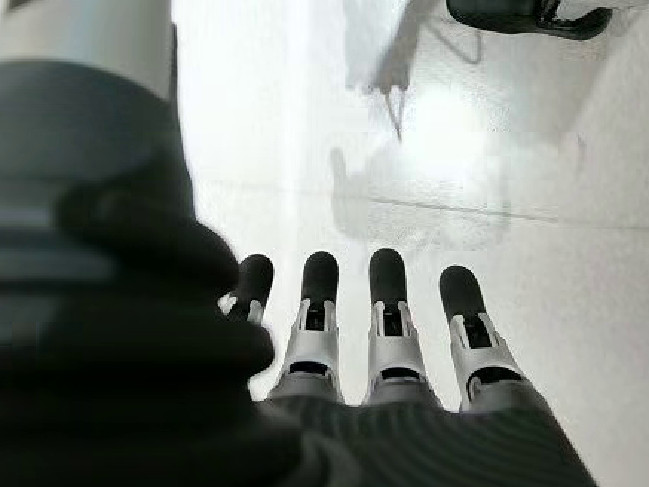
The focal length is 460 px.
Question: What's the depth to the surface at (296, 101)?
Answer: 0.628 meters

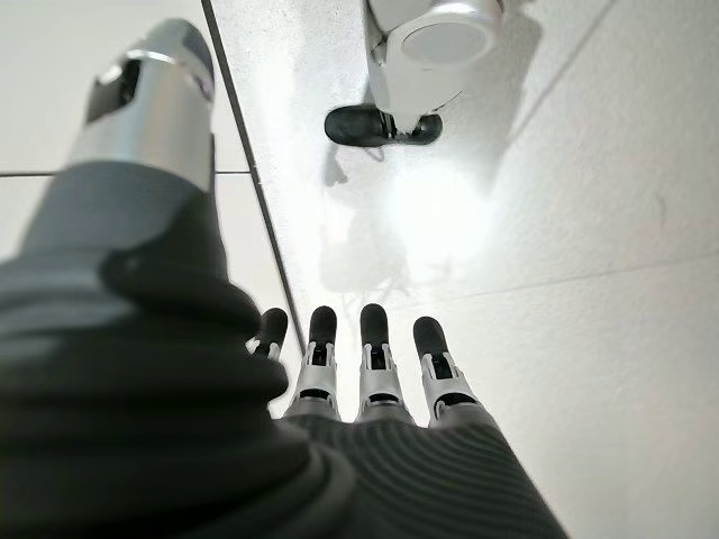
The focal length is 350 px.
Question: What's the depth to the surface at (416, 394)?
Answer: 0.639 meters

